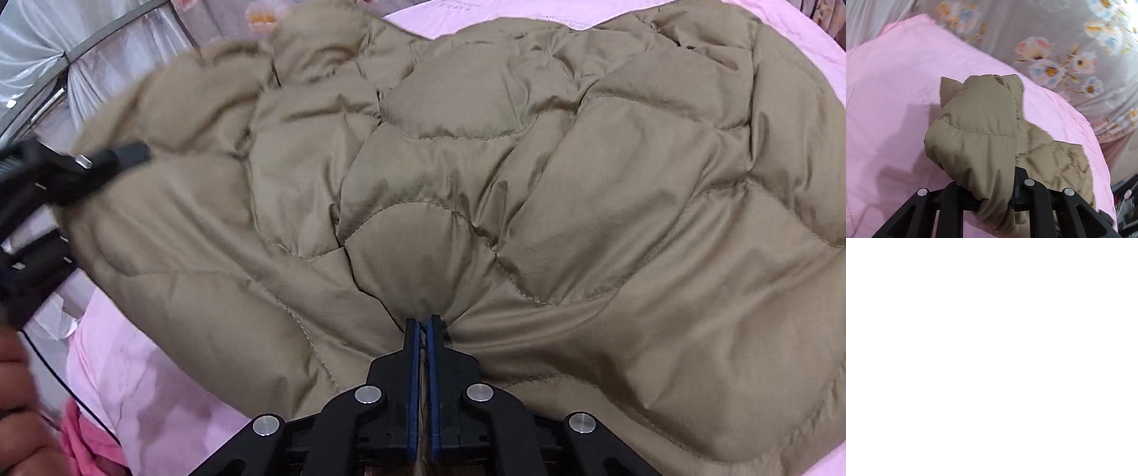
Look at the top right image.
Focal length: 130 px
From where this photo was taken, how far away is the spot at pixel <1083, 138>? The camera is 0.690 metres from the spot at pixel <1083, 138>.
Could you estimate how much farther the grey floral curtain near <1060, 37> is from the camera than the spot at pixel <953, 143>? 0.445 metres, approximately.
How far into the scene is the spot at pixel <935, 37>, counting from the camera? The depth is 0.488 metres.
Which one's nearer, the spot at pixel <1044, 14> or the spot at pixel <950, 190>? The spot at pixel <950, 190> sits closer.
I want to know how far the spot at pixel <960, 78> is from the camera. Roughly 0.441 metres from the viewpoint.
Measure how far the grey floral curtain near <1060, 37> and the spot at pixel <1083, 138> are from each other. ~0.623 metres
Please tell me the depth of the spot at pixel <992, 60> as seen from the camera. 0.653 metres, roughly.
